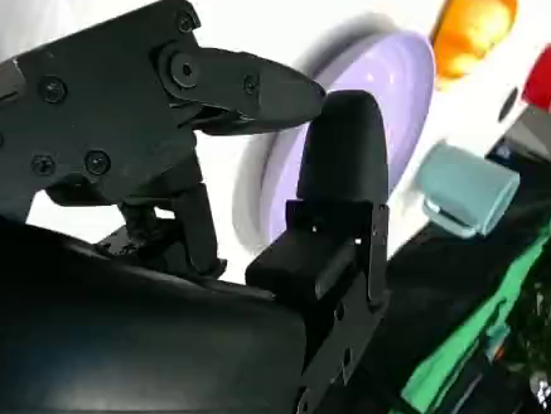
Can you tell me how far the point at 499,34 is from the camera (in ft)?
1.361

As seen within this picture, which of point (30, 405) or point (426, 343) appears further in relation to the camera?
point (426, 343)

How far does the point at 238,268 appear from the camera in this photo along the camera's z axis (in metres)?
0.370

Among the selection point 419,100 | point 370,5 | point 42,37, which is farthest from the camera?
point 419,100

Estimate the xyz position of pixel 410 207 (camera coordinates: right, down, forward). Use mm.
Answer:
(171, 1, 617)

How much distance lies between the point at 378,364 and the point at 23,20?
86.7 centimetres

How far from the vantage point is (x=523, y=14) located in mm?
579

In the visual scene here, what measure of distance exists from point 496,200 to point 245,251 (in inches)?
12.38

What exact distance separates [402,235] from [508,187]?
0.506 feet

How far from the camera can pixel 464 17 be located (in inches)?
15.80

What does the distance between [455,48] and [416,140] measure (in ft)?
0.279

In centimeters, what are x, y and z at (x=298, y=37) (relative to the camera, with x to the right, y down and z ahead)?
(1.3, -9.8, 28.6)

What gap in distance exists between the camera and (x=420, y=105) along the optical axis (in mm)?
415

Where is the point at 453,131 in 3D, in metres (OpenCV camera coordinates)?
(0.221, -0.093, 0.599)

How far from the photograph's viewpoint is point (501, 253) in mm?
1054

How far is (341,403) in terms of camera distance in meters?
0.874

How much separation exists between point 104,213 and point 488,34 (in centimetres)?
35.2

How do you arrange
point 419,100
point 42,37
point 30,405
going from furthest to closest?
point 419,100, point 42,37, point 30,405

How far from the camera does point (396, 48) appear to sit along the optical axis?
0.351m

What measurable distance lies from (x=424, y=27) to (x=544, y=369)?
453.6 cm

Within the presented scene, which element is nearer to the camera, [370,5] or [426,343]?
[370,5]

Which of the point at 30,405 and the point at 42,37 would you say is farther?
the point at 42,37

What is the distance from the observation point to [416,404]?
93.5 centimetres
